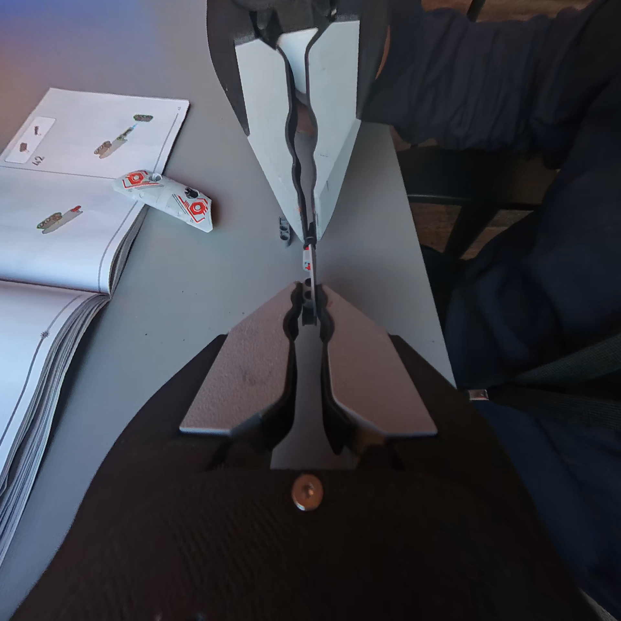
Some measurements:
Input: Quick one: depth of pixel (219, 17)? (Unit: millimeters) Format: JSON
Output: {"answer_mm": 131}
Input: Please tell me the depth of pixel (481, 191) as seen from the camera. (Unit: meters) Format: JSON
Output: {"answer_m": 0.319}
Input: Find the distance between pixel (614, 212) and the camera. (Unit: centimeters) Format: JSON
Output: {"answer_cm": 15.4}
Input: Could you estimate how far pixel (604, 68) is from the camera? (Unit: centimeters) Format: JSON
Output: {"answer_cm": 19.6}
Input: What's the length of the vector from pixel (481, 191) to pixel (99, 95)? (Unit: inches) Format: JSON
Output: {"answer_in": 16.3}
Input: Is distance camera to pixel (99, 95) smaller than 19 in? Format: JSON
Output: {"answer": true}
